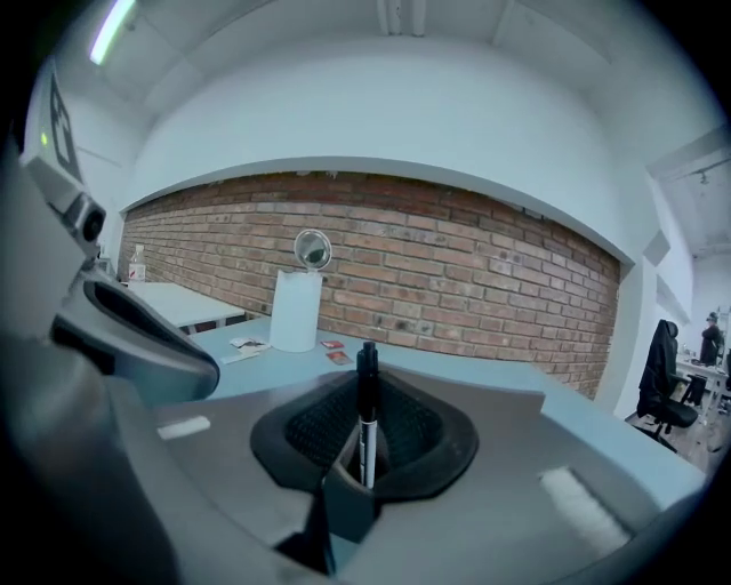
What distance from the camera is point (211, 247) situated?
0.739m

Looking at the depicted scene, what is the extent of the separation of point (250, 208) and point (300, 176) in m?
0.297

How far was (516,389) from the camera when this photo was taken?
36.1 cm

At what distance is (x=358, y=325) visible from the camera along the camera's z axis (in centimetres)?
65.0

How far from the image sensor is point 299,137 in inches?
21.40

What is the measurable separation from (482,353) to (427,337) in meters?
0.245

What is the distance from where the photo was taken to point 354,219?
654 mm

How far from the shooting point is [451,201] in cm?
61.0

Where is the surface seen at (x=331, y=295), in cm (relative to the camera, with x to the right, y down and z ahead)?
(-14.2, 2.6, 66.2)

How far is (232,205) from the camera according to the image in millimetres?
724

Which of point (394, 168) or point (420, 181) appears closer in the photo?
point (394, 168)

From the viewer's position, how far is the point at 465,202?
0.604 metres

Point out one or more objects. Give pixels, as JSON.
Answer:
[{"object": "black-capped pen", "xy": [366, 399]}]

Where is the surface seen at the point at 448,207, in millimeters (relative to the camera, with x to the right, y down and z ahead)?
(317, -322, 612)

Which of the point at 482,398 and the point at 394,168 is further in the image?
the point at 394,168

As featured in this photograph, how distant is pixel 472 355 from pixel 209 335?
0.895 metres

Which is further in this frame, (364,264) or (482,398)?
(364,264)

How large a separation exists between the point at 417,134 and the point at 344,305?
0.705 m
